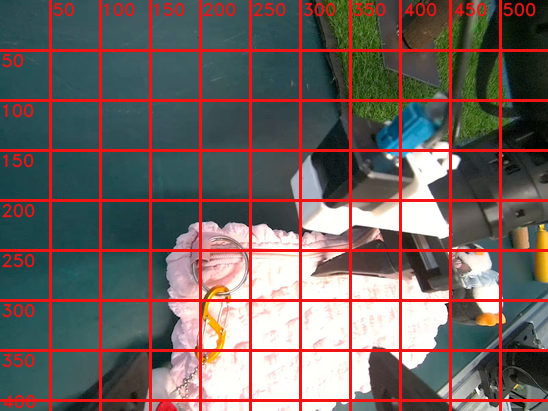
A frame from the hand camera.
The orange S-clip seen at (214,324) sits 15.2 centimetres from the camera.
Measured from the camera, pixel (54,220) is 16.9 centimetres away.
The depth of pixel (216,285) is 15.6 centimetres.
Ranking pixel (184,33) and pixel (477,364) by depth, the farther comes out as pixel (477,364).
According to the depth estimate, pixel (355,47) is 34.2 centimetres from the camera.
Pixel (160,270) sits 19.8 centimetres from the camera.
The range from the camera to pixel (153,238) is 19.9 centimetres.
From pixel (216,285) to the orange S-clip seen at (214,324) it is 2.4 centimetres.
